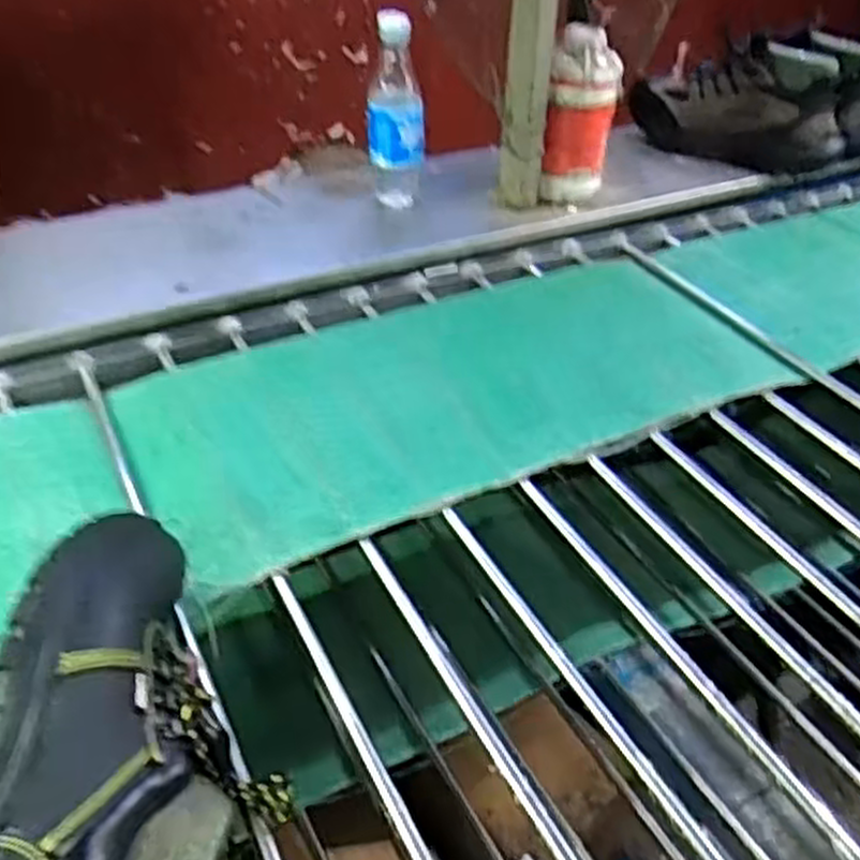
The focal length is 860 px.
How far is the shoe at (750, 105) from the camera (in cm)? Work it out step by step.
Edges: (628, 96), (845, 143)
True span across the line of sight ≈ 29.4 cm
Span in pixels = √((845 − 628)² + (143 − 96)²) = 222 px
Distance from the camera = focal length × true span / span in pixels = 860 × 29.4 / 222 = 113.9 cm
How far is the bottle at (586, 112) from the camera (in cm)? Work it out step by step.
Edges: (592, 23), (573, 204)
True span across the line of sight ≈ 21.2 cm
Span in pixels = √((592 − 573)² + (204 − 23)²) = 182 px
Distance from the camera = focal length × true span / span in pixels = 860 × 21.2 / 182 = 100.2 cm
